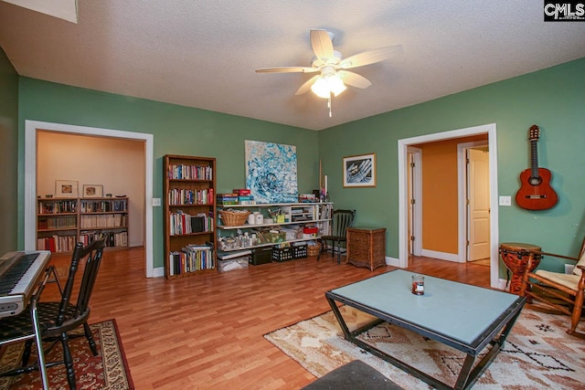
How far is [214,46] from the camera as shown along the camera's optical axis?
2.50 meters

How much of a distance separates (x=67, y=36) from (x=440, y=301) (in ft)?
12.0

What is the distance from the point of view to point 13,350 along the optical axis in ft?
6.73

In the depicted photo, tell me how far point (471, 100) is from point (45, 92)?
526cm

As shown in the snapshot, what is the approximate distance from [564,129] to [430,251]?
2912 millimetres

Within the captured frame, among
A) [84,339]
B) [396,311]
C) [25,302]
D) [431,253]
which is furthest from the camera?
[431,253]

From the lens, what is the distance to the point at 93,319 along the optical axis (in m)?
2.55

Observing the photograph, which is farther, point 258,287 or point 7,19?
point 258,287

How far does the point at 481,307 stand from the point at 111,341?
2.75 meters

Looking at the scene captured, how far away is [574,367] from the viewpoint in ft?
5.90

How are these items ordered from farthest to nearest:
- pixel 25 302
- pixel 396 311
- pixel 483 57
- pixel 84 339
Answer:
pixel 483 57, pixel 84 339, pixel 396 311, pixel 25 302

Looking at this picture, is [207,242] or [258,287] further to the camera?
[207,242]

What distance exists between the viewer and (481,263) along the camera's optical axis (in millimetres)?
4664

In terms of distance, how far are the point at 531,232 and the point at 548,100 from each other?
4.84ft

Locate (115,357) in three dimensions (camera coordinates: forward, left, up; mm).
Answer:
(1940, 1253, -1153)

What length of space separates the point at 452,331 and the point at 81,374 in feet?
7.48

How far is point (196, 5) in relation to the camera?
198 centimetres

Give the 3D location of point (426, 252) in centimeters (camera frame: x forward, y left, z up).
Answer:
(524, -256, -110)

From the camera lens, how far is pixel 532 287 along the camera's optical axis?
3.08 m

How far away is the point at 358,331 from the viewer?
7.36 ft

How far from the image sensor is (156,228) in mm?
3977

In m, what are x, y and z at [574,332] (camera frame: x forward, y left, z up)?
(2.22, -2.29, -1.12)

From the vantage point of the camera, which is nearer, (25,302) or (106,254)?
(25,302)
